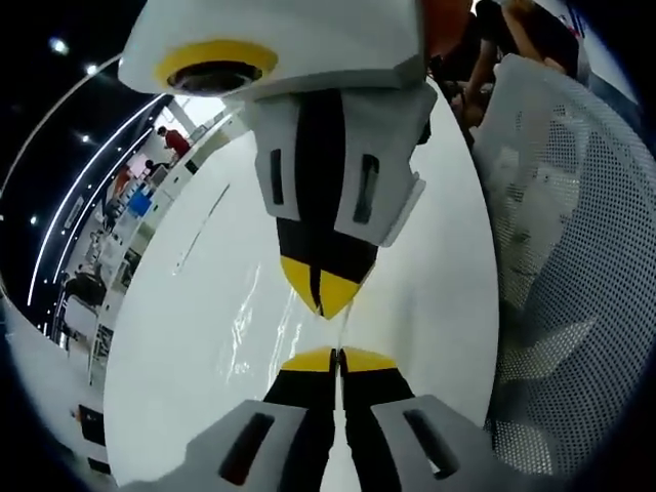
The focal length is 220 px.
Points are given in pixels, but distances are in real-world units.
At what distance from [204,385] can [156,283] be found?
0.437 metres

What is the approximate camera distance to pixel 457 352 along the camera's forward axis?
0.142m

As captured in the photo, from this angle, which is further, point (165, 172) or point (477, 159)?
point (165, 172)

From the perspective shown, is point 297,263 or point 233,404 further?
point 233,404

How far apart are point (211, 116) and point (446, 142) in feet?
17.904

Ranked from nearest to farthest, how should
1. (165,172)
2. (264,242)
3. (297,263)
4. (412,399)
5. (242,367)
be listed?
(412,399) → (297,263) → (242,367) → (264,242) → (165,172)

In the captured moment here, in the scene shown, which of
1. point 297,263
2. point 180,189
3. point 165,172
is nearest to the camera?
point 297,263

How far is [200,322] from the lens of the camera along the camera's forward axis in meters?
0.295

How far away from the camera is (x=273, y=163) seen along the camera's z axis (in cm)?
9.2

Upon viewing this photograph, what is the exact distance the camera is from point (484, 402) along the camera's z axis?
0.346 ft

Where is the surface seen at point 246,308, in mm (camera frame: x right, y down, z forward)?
(-117, 82, 269)

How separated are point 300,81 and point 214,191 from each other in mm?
674

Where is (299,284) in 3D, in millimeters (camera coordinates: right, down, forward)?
(-19, 22, 124)

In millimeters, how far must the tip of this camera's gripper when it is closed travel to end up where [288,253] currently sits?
52

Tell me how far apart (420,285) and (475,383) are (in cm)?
10.7

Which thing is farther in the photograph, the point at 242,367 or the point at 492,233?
the point at 242,367

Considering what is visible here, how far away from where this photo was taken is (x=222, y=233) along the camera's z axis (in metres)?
0.413

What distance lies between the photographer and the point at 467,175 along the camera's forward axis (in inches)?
9.18

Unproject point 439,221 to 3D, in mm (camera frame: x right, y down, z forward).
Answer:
(117, -28, 218)

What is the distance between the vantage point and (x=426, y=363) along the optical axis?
0.149 meters

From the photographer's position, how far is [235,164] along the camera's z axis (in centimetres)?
67.0

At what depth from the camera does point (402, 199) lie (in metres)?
0.074

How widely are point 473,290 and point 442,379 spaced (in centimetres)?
8.3

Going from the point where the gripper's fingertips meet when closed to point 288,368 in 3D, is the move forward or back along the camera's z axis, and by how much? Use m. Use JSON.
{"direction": "back", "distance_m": 0.042}

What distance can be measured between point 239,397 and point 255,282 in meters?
0.159

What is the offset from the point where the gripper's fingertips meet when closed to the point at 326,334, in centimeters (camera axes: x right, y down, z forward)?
(-0.4, 3.7, 7.9)

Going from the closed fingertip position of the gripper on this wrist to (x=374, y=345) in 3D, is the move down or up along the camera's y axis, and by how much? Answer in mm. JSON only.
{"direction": "down", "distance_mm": 38}
